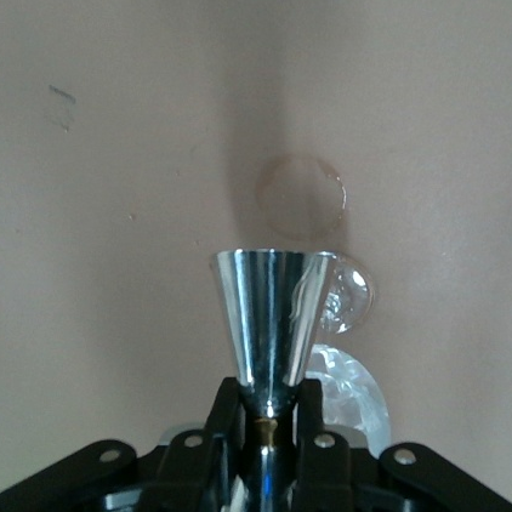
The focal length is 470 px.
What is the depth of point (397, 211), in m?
0.329
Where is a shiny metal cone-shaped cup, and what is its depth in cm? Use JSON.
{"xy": [273, 289], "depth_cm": 13.5}
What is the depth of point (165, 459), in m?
0.109
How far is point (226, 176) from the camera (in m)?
0.333
